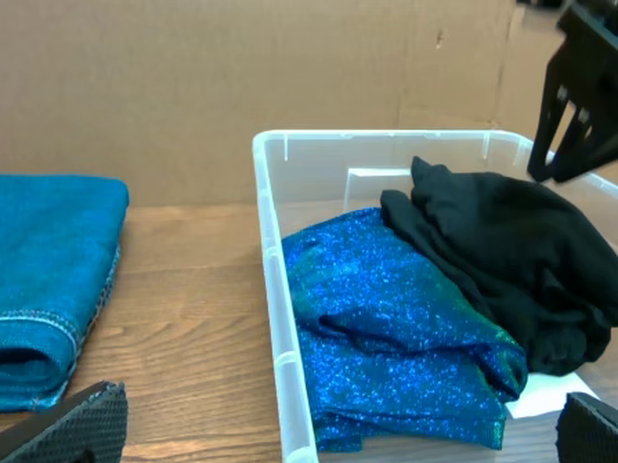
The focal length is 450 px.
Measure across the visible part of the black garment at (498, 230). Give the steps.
True span ≈ 20.5 cm
Edge pixels: (435, 166), (608, 341)
Span in the image = √((608 - 435)² + (341 - 166)²) = 246 px
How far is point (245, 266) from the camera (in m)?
0.470
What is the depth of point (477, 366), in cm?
28.9
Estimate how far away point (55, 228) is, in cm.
39.3
